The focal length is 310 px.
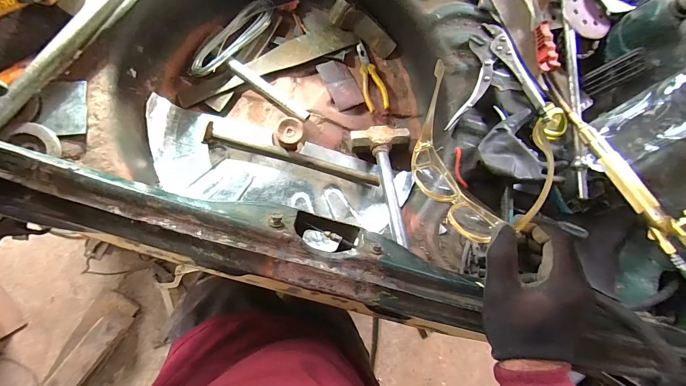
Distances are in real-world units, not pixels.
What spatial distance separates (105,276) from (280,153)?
106.2cm

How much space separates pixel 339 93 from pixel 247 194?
0.298m

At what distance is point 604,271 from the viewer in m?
0.616

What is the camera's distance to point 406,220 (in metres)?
0.601

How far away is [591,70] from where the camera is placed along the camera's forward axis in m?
0.631

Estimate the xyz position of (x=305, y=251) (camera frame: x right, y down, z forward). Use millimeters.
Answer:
(-37, 57, 306)

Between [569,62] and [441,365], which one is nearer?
[569,62]

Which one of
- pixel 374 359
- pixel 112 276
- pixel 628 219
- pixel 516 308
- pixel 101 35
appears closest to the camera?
pixel 516 308

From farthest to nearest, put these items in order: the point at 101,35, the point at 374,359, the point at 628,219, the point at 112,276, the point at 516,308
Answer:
the point at 374,359 > the point at 112,276 > the point at 628,219 > the point at 101,35 > the point at 516,308

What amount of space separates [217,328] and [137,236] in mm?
257

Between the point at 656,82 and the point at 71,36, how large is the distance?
965 mm

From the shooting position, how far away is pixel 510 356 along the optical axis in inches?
11.42

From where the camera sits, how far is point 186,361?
42.7 cm

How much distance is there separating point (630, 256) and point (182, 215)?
781 millimetres

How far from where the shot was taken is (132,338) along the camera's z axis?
124.9 cm

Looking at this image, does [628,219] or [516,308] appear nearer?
[516,308]

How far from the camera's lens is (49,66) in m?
0.477

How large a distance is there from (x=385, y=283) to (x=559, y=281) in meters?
0.154

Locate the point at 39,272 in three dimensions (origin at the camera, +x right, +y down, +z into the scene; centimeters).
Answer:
(-118.7, 31.2, 121.7)

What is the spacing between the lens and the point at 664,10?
0.529 m

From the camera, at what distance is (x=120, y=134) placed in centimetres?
54.6

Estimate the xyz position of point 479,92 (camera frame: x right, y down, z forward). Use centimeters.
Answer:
(25.8, -19.0, 58.8)

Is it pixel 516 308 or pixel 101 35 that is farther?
pixel 101 35
